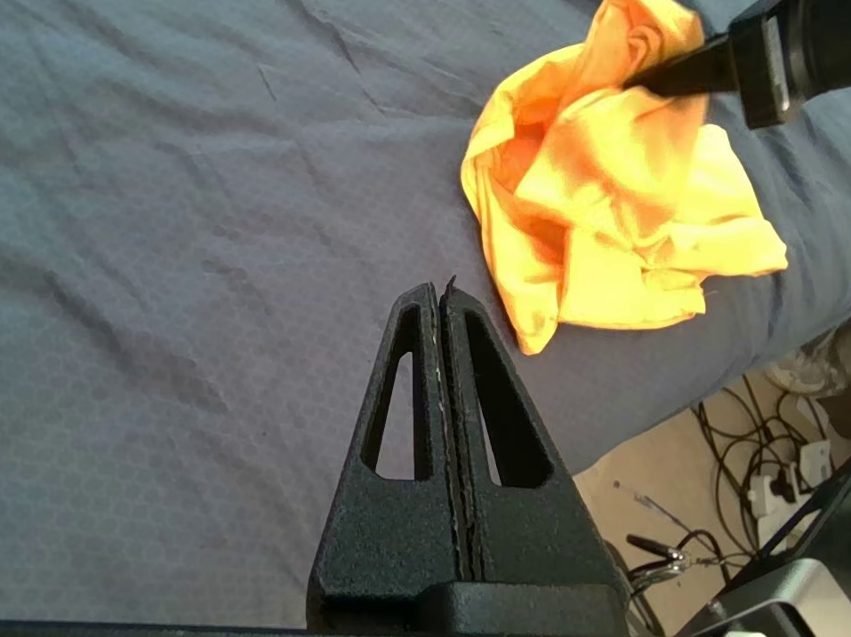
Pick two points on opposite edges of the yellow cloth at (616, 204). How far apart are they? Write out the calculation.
Physical span ≈ 20.1 cm
Endpoints: (558, 51), (663, 326)
Span in pixels = √((663 − 558)² + (326 − 51)²) = 294 px
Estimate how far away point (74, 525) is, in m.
0.225
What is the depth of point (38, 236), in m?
0.249
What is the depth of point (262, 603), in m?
0.269
